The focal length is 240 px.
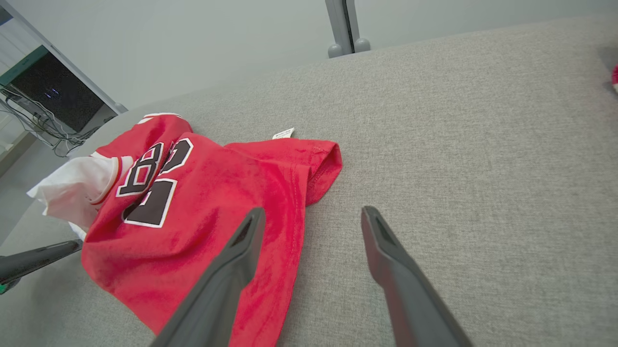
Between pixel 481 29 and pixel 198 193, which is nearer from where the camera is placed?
pixel 198 193

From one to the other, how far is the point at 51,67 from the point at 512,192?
6.675 ft

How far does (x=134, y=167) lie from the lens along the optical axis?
22.7cm

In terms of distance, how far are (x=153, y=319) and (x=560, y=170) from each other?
29.9cm

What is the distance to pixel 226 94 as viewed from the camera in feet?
1.29

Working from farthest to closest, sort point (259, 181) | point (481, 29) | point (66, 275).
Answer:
point (481, 29) → point (66, 275) → point (259, 181)

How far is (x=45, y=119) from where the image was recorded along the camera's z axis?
4.480ft

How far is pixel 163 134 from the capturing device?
0.26 meters

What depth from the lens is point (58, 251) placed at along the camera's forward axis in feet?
0.69

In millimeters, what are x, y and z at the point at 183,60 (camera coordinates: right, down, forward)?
(-411, -372, 773)

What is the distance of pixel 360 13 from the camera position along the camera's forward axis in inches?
22.06

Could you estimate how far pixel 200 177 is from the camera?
0.610ft

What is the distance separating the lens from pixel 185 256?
0.18 m

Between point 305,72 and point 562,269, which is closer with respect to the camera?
point 562,269

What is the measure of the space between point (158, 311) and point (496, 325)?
0.22 meters

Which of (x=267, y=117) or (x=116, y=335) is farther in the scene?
(x=267, y=117)

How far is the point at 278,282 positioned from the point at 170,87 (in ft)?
3.17

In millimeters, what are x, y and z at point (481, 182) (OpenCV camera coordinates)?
(115, 7, 155)

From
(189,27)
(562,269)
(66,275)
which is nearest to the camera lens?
(562,269)

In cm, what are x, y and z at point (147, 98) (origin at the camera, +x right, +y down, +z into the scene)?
(-65.4, -30.4, 95.3)

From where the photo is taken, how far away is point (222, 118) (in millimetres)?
334

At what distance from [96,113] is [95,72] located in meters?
0.88

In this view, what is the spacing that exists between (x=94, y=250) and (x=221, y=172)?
0.394ft
